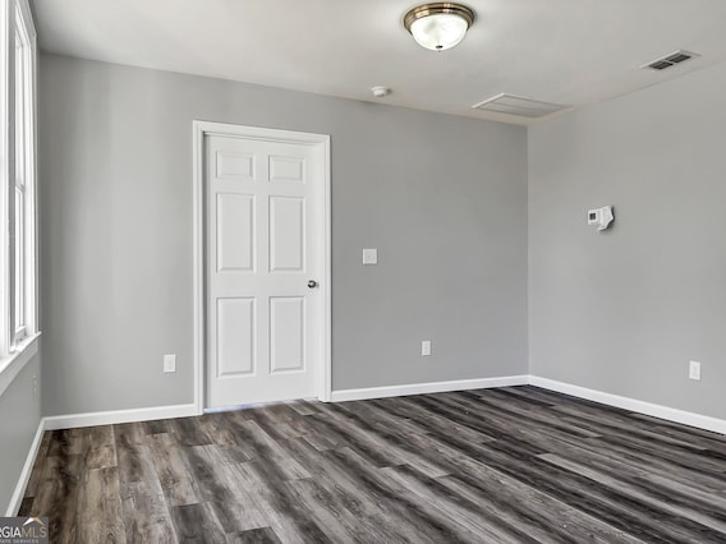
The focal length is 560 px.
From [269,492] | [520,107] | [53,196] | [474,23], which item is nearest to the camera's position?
[269,492]

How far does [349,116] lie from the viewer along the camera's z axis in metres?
4.57

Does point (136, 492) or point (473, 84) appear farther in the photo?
point (473, 84)

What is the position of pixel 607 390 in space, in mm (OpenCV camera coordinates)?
(1932, 933, 4414)

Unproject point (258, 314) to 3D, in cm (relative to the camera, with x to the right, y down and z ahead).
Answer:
(-80, 33, 436)

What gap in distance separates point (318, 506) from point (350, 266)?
7.66 feet

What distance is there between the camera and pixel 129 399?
389 centimetres

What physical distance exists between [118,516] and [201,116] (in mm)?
2740

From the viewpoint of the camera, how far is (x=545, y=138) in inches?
201

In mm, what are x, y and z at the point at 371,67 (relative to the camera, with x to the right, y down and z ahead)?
(58, -1395, 3841)

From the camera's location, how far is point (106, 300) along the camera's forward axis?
3835 mm

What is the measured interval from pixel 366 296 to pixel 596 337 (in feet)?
6.21

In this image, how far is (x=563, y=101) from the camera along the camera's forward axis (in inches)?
177

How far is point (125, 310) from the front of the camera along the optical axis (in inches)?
153

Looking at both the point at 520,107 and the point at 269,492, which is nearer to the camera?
the point at 269,492

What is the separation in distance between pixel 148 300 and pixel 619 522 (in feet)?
10.3

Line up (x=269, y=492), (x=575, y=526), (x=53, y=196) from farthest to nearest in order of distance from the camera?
(x=53, y=196), (x=269, y=492), (x=575, y=526)

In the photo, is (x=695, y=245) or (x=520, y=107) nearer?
(x=695, y=245)

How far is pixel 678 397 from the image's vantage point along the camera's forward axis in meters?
3.88

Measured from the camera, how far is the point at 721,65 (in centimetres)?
360

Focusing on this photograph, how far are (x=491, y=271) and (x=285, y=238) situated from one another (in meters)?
1.92

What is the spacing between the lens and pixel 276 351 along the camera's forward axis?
14.5 feet

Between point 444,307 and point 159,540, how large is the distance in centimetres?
321
